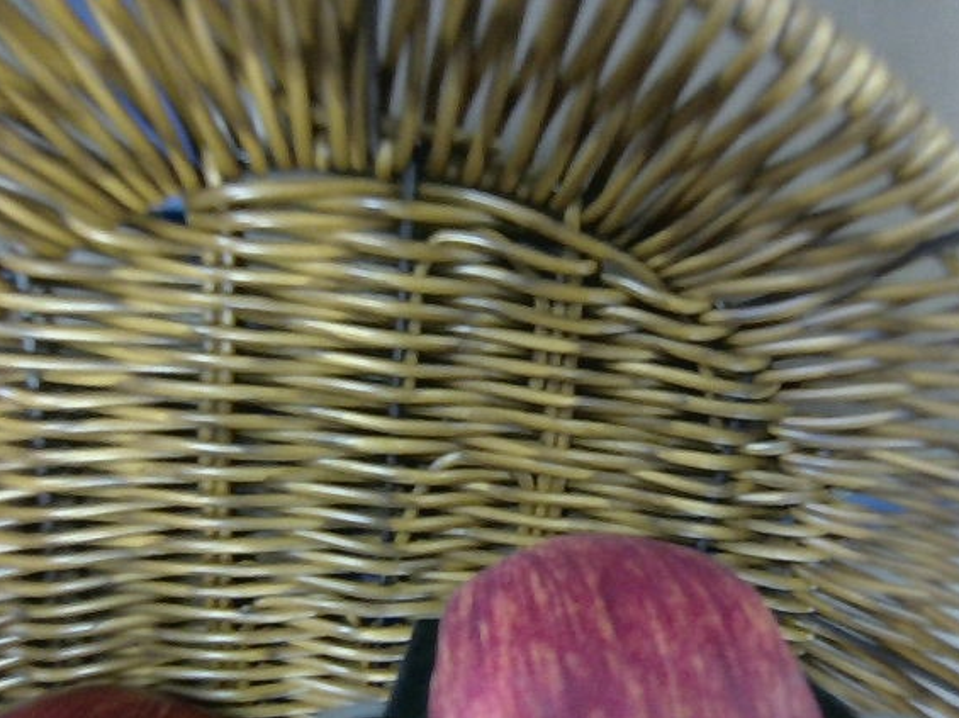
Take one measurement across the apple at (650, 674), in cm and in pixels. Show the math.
True span ≈ 5.4 cm
Edges: (433, 674), (803, 674)
Span in the image = 803 - 433 = 370 px
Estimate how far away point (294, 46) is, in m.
0.119
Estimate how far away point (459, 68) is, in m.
0.124
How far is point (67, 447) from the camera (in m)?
0.157
